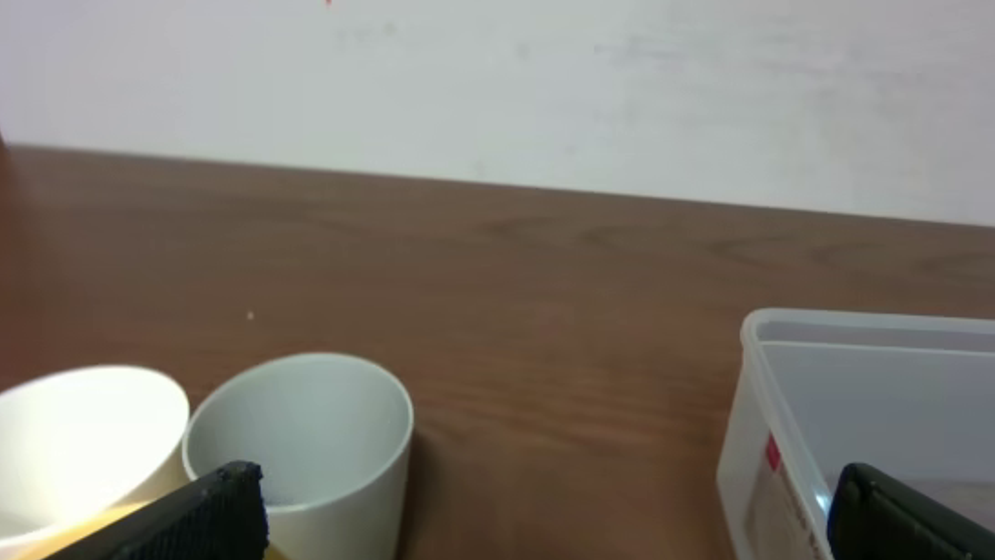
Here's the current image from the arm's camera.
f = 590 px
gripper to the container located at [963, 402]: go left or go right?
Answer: Right, that's it.
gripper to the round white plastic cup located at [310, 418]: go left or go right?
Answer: Left, that's it.
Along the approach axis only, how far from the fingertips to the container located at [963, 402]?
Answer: 16.8 cm in the pointing direction.
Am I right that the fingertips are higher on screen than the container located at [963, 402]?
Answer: No.
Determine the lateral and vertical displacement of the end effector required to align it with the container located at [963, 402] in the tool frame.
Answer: Move 21.1 cm right and 11.0 cm down.
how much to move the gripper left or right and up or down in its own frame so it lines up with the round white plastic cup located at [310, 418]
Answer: It's 9.9 cm left and 9.2 cm down.
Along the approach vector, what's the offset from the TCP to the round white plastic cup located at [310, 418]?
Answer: Estimated 13.2 cm.
